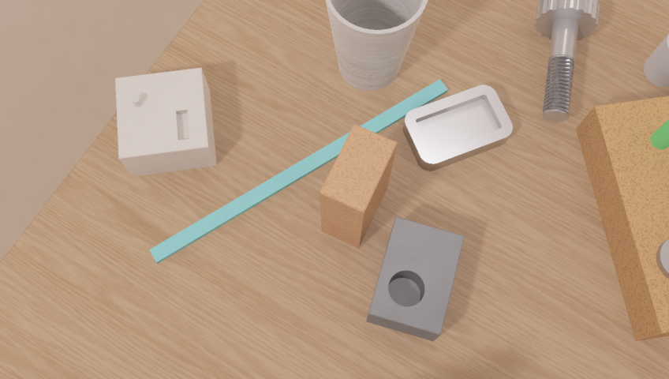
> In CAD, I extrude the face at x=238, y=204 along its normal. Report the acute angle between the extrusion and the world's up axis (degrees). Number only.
0
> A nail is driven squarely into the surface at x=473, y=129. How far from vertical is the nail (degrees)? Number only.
0
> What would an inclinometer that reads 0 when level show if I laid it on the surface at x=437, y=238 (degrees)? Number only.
0
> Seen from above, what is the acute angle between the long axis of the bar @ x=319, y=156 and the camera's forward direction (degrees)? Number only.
57
